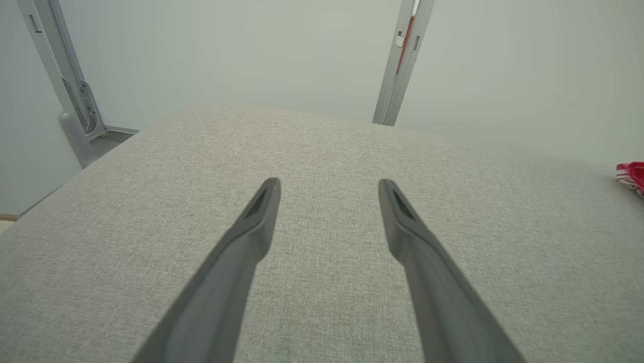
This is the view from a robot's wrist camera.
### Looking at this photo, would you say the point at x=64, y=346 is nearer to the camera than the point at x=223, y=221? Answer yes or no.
yes

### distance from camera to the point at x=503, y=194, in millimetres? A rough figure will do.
307 mm

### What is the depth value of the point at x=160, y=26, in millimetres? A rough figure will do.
679 mm

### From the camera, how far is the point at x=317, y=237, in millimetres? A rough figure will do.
224 mm

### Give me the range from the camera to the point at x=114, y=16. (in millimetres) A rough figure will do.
670 mm

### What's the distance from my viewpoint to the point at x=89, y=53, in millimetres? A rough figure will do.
739 mm

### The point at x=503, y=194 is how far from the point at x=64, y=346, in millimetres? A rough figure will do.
437 mm

